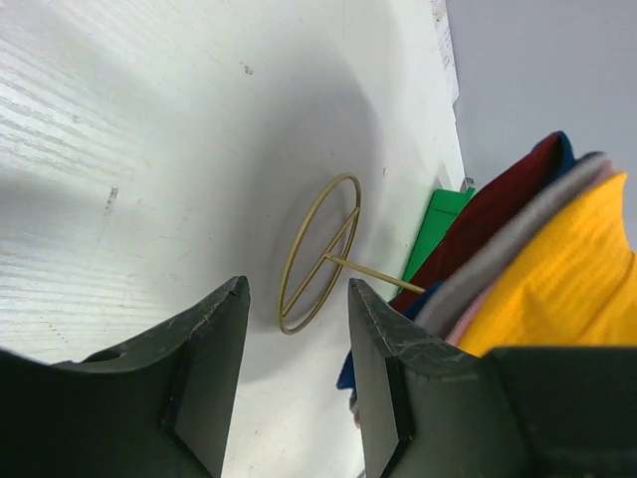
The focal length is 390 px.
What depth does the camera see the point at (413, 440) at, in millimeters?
62 millimeters
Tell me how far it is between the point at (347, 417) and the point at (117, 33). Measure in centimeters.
61.1 centimeters
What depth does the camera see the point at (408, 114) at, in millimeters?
444 millimeters
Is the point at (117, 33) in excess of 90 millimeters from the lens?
yes
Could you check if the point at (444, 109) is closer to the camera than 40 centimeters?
no
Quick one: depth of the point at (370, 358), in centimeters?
9.2 centimeters
